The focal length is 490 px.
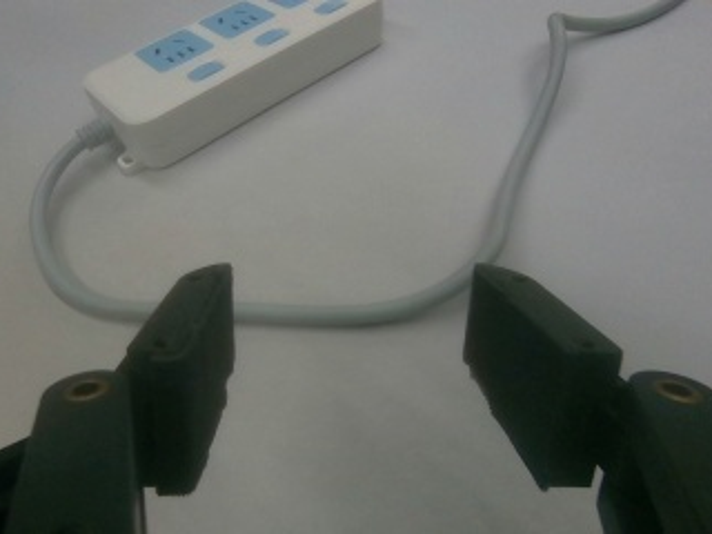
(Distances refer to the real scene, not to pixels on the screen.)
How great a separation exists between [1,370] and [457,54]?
27.9cm

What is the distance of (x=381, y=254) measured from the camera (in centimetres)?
20.0

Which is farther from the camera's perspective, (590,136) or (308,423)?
(590,136)

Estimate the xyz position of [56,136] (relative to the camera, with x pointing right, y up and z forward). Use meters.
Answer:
(-0.172, 0.075, 0.262)

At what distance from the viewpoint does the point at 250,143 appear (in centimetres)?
24.7

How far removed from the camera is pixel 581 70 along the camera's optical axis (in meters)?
0.271

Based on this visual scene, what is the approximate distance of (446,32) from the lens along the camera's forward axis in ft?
0.999

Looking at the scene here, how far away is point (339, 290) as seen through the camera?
0.623 ft

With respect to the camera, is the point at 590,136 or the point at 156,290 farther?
the point at 590,136

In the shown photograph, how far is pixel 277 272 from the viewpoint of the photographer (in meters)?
0.196

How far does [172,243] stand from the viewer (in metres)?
0.208

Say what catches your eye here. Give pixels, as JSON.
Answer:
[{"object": "cable", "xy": [305, 312]}]

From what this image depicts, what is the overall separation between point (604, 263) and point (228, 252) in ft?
0.489

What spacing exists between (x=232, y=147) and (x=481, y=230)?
13.1 centimetres

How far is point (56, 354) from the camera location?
175 mm

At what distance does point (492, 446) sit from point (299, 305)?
0.080 metres

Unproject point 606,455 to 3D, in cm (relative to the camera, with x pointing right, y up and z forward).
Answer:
(3.5, -2.7, 7.2)

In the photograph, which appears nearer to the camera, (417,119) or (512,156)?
(512,156)
